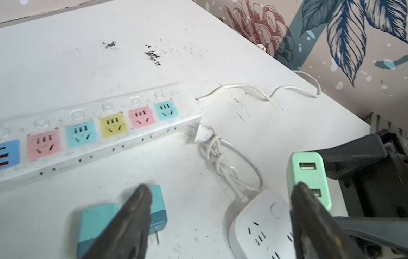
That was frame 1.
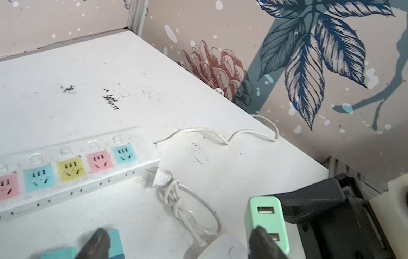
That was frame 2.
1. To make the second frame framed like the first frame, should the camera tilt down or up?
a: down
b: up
a
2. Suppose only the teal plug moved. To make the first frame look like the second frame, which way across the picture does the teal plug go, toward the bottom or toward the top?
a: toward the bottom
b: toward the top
a
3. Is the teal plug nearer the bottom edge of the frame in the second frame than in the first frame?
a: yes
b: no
a
